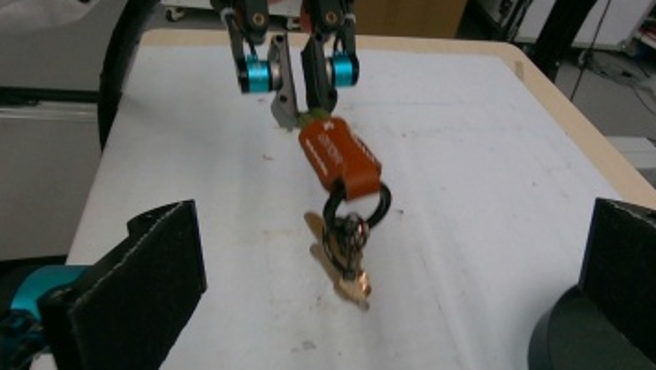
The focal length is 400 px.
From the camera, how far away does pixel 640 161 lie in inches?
51.11

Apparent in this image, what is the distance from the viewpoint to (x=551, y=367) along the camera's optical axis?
23.5 cm

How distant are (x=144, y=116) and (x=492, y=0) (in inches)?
82.24

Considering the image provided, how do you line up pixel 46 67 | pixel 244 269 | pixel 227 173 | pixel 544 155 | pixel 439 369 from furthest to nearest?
pixel 46 67, pixel 544 155, pixel 227 173, pixel 244 269, pixel 439 369

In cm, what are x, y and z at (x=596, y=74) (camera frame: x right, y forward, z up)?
(147.2, 213.4, 60.8)

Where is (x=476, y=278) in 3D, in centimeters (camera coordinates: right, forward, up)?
(11.9, 31.3, -7.5)

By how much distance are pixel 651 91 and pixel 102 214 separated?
8.711 feet

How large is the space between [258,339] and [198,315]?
0.044m

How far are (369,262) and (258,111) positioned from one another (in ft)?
0.714

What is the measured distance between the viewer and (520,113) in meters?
0.497

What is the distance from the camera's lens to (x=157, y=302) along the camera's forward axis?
7.4 centimetres

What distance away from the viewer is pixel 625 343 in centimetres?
28.3

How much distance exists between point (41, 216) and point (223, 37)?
1004mm

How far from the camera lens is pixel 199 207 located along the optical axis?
13.31 inches

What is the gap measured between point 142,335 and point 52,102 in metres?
1.909

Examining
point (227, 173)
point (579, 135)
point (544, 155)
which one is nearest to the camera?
point (227, 173)

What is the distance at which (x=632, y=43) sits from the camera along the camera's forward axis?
7.487 ft

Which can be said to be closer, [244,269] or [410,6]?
[244,269]

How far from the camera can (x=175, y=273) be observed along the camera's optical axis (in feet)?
0.266

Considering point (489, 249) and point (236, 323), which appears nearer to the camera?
point (236, 323)

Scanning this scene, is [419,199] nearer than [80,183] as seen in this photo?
Yes

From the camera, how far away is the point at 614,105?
6.302ft

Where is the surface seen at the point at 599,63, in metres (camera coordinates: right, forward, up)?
(1.558, 2.228, 0.698)
